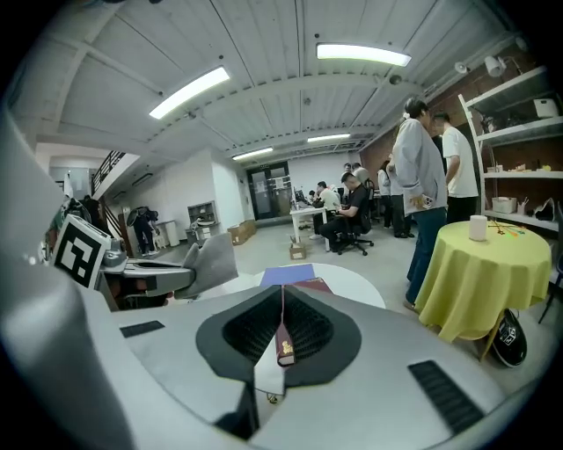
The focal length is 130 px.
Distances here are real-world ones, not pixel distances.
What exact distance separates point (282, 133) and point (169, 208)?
403.7 cm

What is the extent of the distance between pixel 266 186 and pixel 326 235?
12.486ft

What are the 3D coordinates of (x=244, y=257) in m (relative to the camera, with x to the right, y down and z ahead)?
(-0.790, 0.750, 2.602)

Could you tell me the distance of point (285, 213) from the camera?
5.26m

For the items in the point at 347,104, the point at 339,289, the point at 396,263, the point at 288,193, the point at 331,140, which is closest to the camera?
the point at 339,289

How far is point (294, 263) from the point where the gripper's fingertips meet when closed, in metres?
1.99

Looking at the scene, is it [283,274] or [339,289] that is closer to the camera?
[339,289]

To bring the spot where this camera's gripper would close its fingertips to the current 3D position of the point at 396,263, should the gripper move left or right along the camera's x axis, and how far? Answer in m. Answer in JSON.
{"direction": "right", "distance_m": 1.462}

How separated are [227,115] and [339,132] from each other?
2906 mm

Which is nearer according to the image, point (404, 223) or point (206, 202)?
point (404, 223)

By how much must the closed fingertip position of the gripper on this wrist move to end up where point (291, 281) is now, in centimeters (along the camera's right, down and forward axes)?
(3.9, 17.7, 36.6)

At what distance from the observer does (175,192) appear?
327.6 centimetres

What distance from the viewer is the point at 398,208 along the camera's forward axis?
186.1 centimetres

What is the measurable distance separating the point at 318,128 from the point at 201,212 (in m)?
3.89

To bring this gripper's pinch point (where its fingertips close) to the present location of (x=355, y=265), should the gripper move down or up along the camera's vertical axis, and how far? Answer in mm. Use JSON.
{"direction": "down", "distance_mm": 542}

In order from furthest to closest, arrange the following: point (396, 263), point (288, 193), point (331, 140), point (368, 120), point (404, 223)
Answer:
point (288, 193) → point (331, 140) → point (368, 120) → point (404, 223) → point (396, 263)

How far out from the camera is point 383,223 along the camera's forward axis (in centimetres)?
295.3

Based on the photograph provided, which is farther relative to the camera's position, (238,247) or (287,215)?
(287,215)

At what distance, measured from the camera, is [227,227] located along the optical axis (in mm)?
3515

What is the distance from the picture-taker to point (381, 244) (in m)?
1.93

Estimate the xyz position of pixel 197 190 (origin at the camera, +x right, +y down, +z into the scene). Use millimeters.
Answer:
(-2303, -808, 3200)

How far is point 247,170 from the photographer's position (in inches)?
203.55

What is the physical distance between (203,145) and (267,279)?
152.58 inches

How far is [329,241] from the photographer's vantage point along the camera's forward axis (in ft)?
6.98

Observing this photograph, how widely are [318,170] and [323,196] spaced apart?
2767 mm

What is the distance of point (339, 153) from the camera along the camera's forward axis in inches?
181.22

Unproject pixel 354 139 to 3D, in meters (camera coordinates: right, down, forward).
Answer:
(2.279, -2.602, 3.612)
